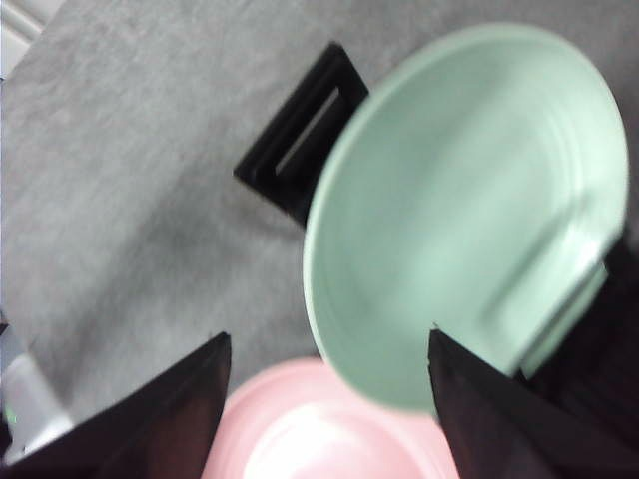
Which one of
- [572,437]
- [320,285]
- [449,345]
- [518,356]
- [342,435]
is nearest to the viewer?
[572,437]

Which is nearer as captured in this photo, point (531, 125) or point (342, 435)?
point (531, 125)

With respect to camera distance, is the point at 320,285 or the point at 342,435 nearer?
the point at 320,285

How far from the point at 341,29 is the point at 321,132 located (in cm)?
13.7

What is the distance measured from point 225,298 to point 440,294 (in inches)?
7.91

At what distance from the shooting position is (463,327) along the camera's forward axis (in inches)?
10.59

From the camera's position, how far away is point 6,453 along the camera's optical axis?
0.428m

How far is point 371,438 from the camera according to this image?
31.2 centimetres

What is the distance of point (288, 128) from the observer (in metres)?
0.310

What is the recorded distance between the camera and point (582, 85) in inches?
8.88

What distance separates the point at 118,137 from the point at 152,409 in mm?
467

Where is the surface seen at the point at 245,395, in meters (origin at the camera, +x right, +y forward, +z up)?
(-0.060, 0.330, -0.116)

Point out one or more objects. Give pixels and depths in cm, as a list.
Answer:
- pink plate (319, 430): 32.8 cm
- green plate (469, 200): 24.8 cm

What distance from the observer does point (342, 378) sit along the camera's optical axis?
21.8 cm

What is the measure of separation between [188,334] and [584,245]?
1.018 ft

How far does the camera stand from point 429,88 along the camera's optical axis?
0.202 m

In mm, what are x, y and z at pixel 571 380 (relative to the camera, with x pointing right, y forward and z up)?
(145, 270, -85)

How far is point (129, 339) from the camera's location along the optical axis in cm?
41.3
